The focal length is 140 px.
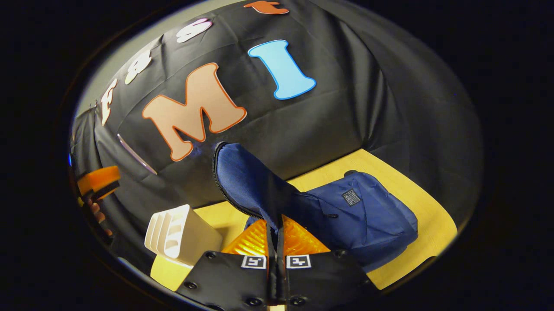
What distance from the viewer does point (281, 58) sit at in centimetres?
35.4

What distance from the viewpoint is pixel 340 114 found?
0.477m

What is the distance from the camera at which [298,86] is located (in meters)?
0.413

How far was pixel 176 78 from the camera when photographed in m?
0.328

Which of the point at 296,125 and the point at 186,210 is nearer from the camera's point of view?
the point at 186,210

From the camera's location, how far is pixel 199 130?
0.441 meters

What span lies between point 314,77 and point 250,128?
1.032ft

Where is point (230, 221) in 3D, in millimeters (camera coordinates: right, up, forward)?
(-190, -293, 495)

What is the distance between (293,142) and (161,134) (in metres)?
0.545

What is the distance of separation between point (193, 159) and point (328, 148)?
0.563 m

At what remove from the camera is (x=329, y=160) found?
1.901 ft

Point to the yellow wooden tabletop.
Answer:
[416, 203]

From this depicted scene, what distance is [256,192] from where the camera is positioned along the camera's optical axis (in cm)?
11.7

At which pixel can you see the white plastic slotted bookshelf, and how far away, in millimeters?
(180, 235), 245 millimeters

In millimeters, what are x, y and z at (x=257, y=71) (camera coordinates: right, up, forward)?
(-64, 337, 373)

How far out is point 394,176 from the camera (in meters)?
0.338

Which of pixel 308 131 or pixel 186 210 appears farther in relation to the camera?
pixel 308 131

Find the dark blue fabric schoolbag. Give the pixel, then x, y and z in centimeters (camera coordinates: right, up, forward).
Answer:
(363, 211), at (19.6, -13.6, 24.8)

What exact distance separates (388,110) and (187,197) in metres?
1.143

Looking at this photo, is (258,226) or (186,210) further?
(186,210)
